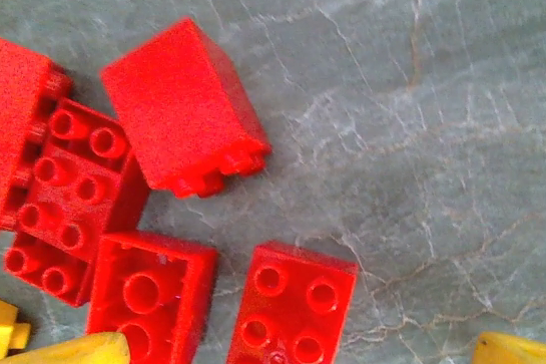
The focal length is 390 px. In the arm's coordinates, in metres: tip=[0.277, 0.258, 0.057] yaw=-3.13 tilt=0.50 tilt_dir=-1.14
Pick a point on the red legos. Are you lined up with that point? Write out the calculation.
Red legos: at (280, 348)
Going straight down, the gripper lands at: (316, 326)
Gap right in the picture ≈ -0.011 m
Gap up in the picture ≈ -0.007 m
Picture right, in the arm's axes = (cos(yaw), sin(yaw)) = (cos(-3.13), sin(-3.13)) = (-1.000, -0.012)
Picture up, in the arm's axes = (-sin(yaw), cos(yaw)) = (0.012, -1.000)
Move = gap right × picture right + gap up × picture up = -0.011 × (-1.000, -0.012) + (-0.007) × (0.012, -1.000) = (0.011, 0.007) m
Target = tip + move = (0.277, 0.258) + (0.011, 0.007) = (0.288, 0.265) m
Distance to move = √(0.011² + 0.007²) = 0.013 m
Lined up (within 0.02 m)? 0.013 < 0.02, so yes
